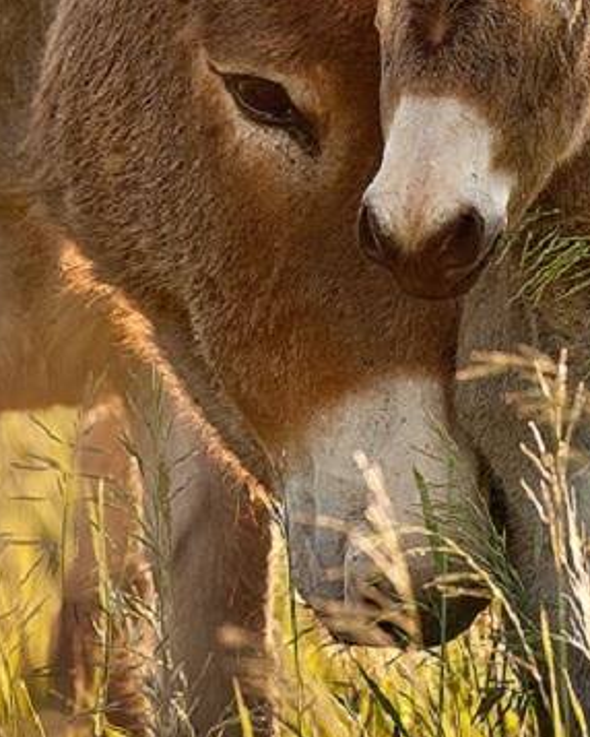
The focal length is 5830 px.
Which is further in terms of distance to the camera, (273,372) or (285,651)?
(285,651)

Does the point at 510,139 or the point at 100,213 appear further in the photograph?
the point at 100,213

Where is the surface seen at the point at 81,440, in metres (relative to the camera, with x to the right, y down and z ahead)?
(-0.41, 0.14, 11.19)

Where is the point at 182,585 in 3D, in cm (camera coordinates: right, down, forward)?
(-18, 36, 961)

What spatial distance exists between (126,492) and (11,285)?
466 mm

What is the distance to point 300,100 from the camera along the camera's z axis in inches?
290

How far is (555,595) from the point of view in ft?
23.9

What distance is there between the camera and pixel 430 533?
6589 mm

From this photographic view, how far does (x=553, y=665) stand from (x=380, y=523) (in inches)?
17.3

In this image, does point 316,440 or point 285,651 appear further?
point 285,651

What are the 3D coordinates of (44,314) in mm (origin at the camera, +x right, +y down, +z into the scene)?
(-395, -85, 9188)

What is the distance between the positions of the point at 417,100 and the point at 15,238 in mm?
3002

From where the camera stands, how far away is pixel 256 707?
9.37m

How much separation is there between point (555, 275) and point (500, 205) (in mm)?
981

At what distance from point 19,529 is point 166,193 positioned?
5530mm

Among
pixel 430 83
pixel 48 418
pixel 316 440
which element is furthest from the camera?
pixel 48 418

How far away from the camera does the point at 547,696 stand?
7020 millimetres

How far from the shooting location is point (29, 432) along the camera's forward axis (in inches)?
564

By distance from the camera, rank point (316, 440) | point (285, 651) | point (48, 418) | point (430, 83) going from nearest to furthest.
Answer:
point (430, 83), point (316, 440), point (285, 651), point (48, 418)

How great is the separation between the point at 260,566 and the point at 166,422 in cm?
32

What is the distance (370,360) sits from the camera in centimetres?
727

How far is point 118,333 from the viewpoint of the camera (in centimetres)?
911

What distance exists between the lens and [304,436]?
742cm
